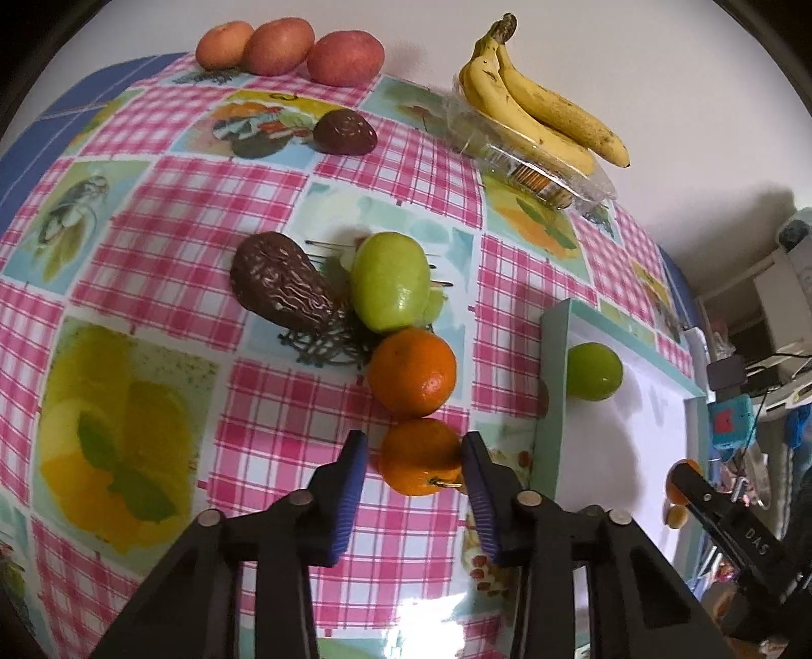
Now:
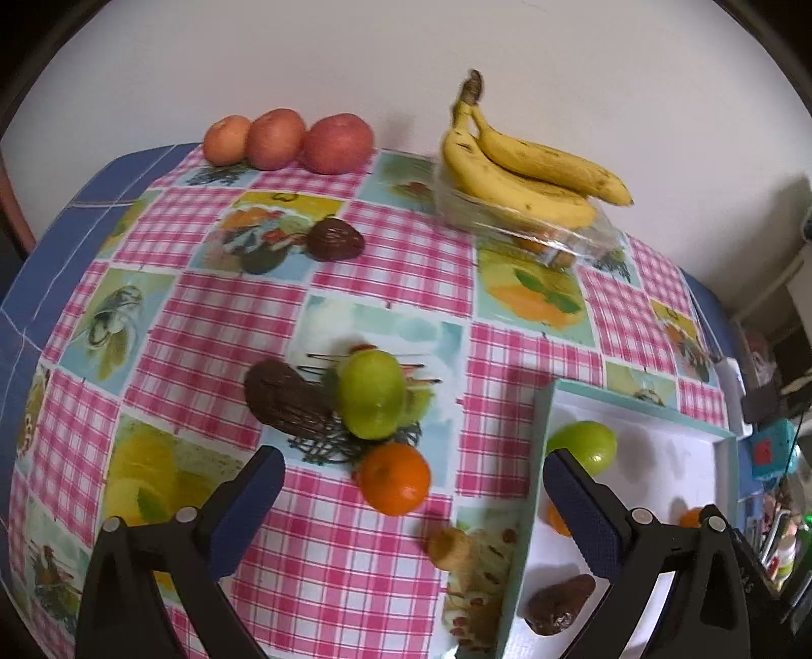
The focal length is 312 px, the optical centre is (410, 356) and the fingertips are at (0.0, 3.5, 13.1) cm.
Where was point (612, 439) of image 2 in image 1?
[620, 363]
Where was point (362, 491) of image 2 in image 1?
[372, 396]
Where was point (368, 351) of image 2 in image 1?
[392, 232]
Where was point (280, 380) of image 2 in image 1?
[282, 253]
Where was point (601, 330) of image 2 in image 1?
[594, 270]
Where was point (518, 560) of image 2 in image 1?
[544, 483]
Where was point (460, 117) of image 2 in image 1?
[487, 50]
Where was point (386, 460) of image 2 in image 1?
[409, 341]
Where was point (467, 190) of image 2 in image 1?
[488, 113]
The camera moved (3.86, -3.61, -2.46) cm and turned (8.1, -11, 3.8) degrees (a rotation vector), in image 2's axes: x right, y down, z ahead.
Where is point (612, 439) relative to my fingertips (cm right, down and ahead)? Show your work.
Same point in image 1: (620, 363)
Lens distortion: large, but it has little effect on this depth
Without the rotation = (620, 363) rotated by (-8.1, 11, -3.8) degrees = (726, 394)
Disparity in x = 726 - 612 = 114 px
Pixels from centre = 726 - 410 = 316 px
Depth = (focal length * move right - pixels from centre * move ahead) / disparity = (312 * 3.86 - 316 * (-2.46)) / 114 = (1204.32 - (-777.36)) / 114 = 1981.68 / 114 = 17.4 cm
Right of the camera ~ 13.7 cm
Down from the camera ~ 5.6 cm
From the fingertips = (right, down, depth) - fingertips = (13.7, 5.6, 17.4) - (0.0, 3.5, 13.1) = (13.7, 2.1, 4.3) cm
Is that point where the fingertips would close? no
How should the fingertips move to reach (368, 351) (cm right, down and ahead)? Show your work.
Same point in image 1: (392, 232)
Lens distortion: small
Without the rotation = (392, 232) rotated by (-8.1, 11, -3.8) degrees = (445, 280)
Disparity in x = 445 - 368 = 77 px
Pixels from centre = 445 - 410 = 35 px
Depth = (focal length * move right - pixels from centre * move ahead) / disparity = (312 * 3.86 - 35 * (-2.46)) / 77 = (1204.32 - (-86.1)) / 77 = 1290.42 / 77 = 16.8 cm
Right of the camera = (x - centre x) * depth / focal length = (368 - 410) * 16.8 / 312 = -2.3 cm
Down from the camera = (y - centre y) * depth / focal length = (351 - 356) * 16.8 / 312 = -0.3 cm
From the fingertips = (right, down, depth) - fingertips = (-2.3, -0.3, 16.8) - (0.0, 3.5, 13.1) = (-2.3, -3.8, 3.7) cm
Is that point where the fingertips would close? no
